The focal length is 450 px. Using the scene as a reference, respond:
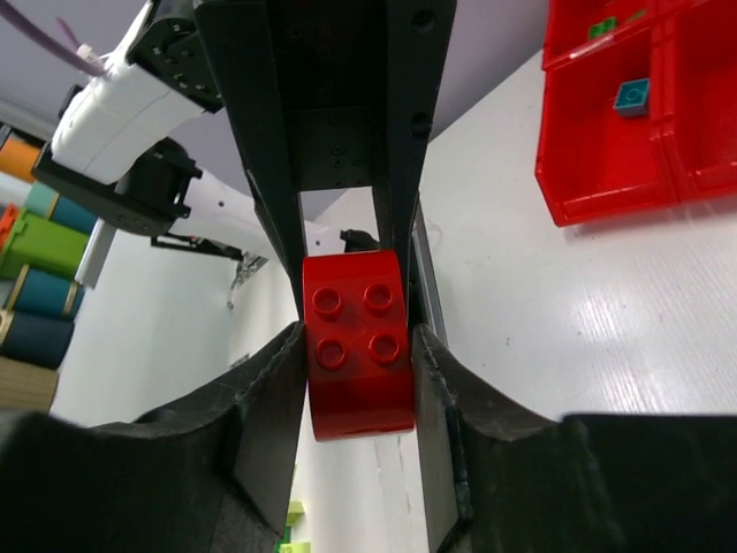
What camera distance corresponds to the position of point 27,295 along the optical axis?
2.136 m

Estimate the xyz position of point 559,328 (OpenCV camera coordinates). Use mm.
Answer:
(193, 58, 481)

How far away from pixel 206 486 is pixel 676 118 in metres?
0.459

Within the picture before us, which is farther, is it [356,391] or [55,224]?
[55,224]

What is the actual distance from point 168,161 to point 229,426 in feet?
1.444

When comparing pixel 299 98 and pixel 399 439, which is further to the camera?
pixel 399 439

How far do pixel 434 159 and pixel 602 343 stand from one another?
16.39 inches

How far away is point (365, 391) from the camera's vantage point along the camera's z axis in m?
0.135

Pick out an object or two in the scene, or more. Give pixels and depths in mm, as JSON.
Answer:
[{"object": "red lego", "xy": [355, 358], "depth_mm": 137}, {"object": "cyan lego", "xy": [632, 95], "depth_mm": 481}]

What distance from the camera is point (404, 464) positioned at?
0.572 metres

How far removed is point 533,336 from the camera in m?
0.500

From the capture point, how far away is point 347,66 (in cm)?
16.0

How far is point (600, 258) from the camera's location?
472 millimetres

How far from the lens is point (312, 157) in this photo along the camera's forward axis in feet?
0.645

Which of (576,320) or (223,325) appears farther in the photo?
(223,325)

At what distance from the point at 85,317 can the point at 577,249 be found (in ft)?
7.500

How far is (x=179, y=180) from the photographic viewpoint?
0.459 meters

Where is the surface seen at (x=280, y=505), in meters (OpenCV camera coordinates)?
(-0.023, 0.053, 0.104)
